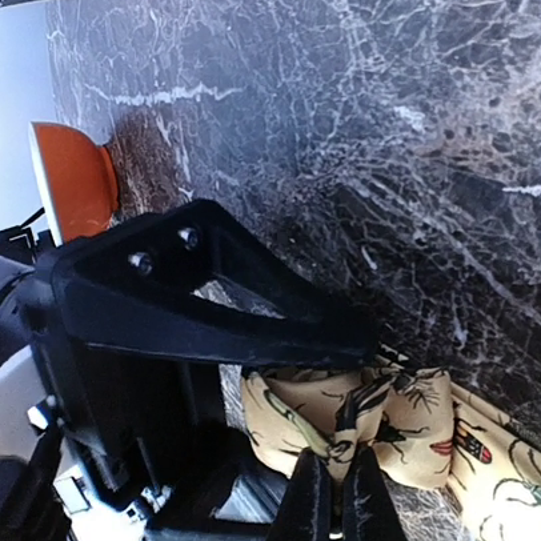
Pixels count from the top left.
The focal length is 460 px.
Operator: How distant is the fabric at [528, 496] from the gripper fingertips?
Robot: The gap is 0.044 metres.
